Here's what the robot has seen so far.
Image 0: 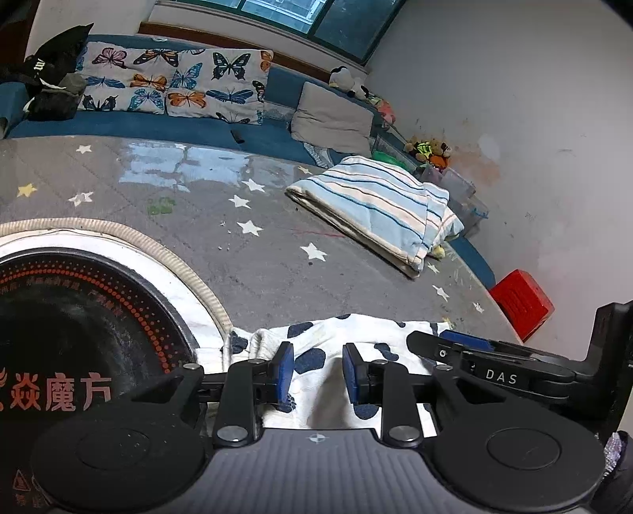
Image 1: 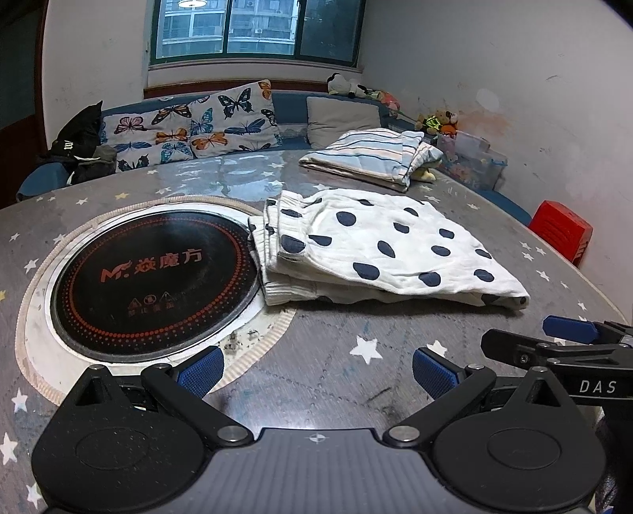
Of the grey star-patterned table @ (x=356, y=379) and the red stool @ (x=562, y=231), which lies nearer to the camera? The grey star-patterned table.
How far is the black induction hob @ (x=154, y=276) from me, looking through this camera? It's about 0.249 metres away.
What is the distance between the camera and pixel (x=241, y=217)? Roughly 0.352 metres from the viewpoint.
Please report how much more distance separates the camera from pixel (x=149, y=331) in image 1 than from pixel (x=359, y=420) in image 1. By about 0.033 metres.
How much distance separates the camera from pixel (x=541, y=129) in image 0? I'd estimate 1.213 metres.
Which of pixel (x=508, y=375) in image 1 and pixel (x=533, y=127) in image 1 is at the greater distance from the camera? Pixel (x=533, y=127) in image 1.
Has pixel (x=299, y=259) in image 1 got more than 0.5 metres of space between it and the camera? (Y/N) N
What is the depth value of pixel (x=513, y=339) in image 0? Depth: 0.400 metres.
